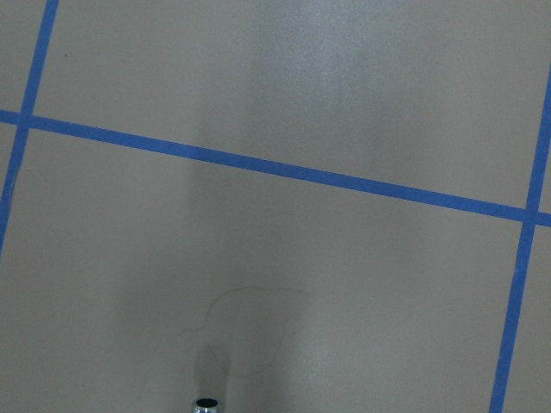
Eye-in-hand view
<question>I'd like the distance from the camera to point (170, 350).</question>
<answer>I'd estimate 30.7 cm.</answer>
<question>I want to know how far point (473, 154) is from the camera.</question>
<answer>30.8 cm.</answer>
<question>does the camera sit more than 20 cm from point (432, 345)
Yes or no?</question>
<answer>Yes.</answer>
<question>Point (435, 40) — depth?</question>
<answer>31.1 cm from the camera.</answer>
<question>How far from the camera would you say point (132, 132) is?</question>
<answer>31.3 cm from the camera.</answer>
<question>In this picture, how far from the camera is point (322, 257)?</question>
<answer>About 30.8 cm.</answer>
<question>Tell me the distance from the camera to point (526, 342).</question>
<answer>It's 30.3 cm away.</answer>
